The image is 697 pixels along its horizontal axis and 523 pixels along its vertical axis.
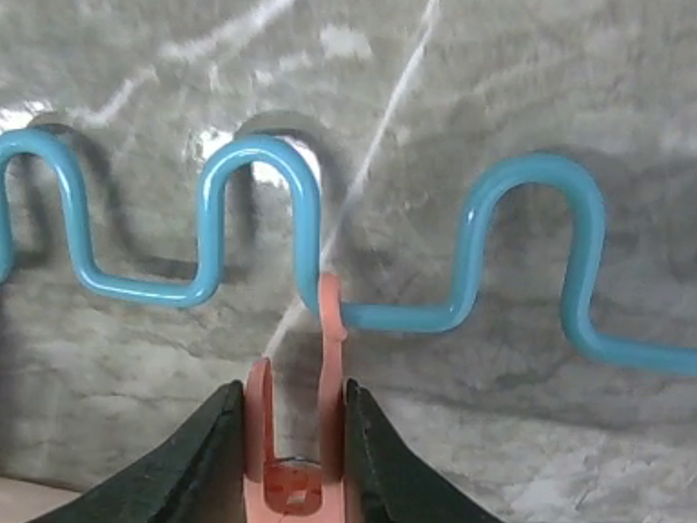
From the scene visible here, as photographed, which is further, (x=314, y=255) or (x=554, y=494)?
(x=554, y=494)

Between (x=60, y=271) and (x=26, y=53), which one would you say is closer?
(x=26, y=53)

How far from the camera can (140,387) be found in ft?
0.558

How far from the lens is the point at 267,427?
148mm

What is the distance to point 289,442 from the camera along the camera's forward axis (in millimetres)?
168

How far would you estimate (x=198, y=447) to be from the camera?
104 mm

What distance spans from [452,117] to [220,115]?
4.3 centimetres

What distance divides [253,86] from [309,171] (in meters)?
0.019

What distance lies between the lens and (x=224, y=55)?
13.0cm

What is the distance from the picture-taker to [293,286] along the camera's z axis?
0.149 metres

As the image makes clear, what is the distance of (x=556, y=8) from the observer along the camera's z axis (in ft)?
0.381

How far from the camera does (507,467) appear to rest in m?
0.159

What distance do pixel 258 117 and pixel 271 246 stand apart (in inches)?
1.03

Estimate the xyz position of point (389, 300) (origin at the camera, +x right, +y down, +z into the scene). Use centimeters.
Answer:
(0.8, 0.8, 14.6)

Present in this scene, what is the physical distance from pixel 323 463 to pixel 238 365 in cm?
3.1

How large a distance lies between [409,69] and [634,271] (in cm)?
5.5

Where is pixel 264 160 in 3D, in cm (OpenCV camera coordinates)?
(-1.5, -1.8, 12.9)

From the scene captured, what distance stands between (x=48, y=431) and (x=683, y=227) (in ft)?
0.518

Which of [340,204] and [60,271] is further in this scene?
[60,271]

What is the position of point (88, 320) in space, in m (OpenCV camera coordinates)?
(-0.061, 0.014, 0.164)

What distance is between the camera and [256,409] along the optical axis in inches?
5.70
